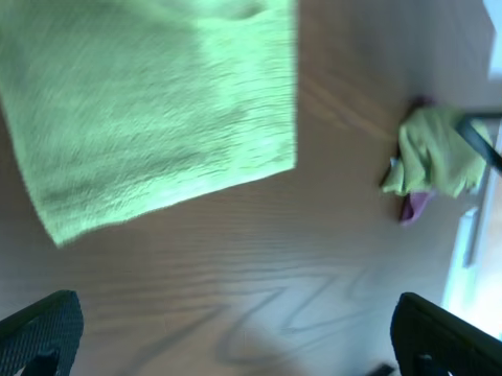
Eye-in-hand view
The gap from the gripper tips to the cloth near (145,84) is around 6.2 inches.
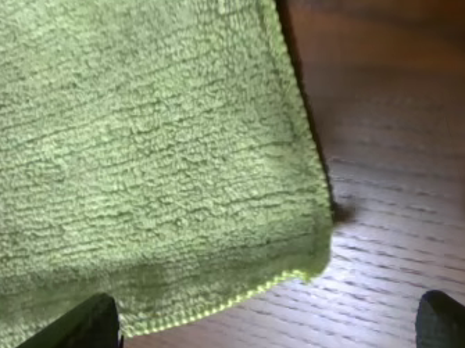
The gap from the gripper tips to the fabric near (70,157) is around 3.5 inches.
